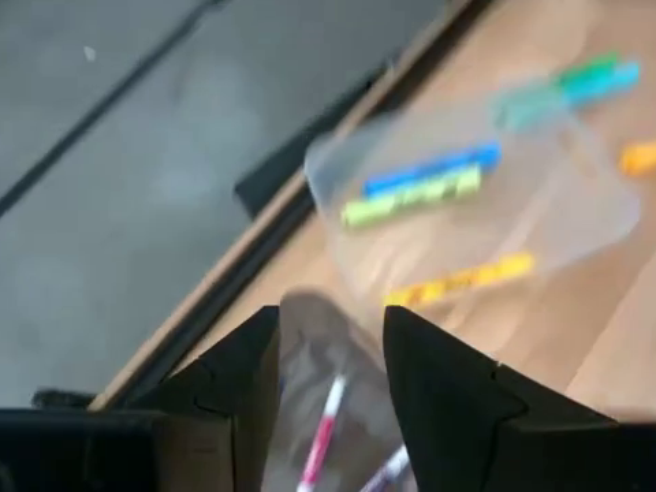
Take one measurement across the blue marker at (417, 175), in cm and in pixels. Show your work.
Real size ≈ 12.4 cm
Edge pixels: (363, 189), (501, 154)
Size in pixels = √((501 - 363)² + (189 - 154)²) = 142 px
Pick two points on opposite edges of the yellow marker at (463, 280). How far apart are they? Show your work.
Real size ≈ 12.7 cm
Edge pixels: (386, 304), (534, 259)
Size in pixels = √((534 - 386)² + (304 - 259)²) = 155 px
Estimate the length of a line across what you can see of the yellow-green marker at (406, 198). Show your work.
Real size ≈ 12.1 cm
Edge pixels: (342, 218), (480, 177)
Size in pixels = √((480 - 342)² + (218 - 177)²) = 144 px
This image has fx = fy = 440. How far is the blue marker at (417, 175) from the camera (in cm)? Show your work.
Distance = focal length × real size / size in pixels = 440 × 12.4 / 142 = 38.4 cm
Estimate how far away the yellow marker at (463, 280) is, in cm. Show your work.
Distance = focal length × real size / size in pixels = 440 × 12.7 / 155 = 36.1 cm
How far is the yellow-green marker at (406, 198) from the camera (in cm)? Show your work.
Distance = focal length × real size / size in pixels = 440 × 12.1 / 144 = 37.0 cm
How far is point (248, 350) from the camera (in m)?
0.08
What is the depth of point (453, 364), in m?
0.07
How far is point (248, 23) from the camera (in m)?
1.79
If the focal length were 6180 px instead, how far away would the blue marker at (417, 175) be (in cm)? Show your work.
Distance = focal length × real size / size in pixels = 6180 × 12.4 / 142 = 539.7 cm
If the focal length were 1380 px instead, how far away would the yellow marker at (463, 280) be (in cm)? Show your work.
Distance = focal length × real size / size in pixels = 1380 × 12.7 / 155 = 113.1 cm
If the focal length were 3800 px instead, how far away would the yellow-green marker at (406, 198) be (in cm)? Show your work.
Distance = focal length × real size / size in pixels = 3800 × 12.1 / 144 = 319.3 cm
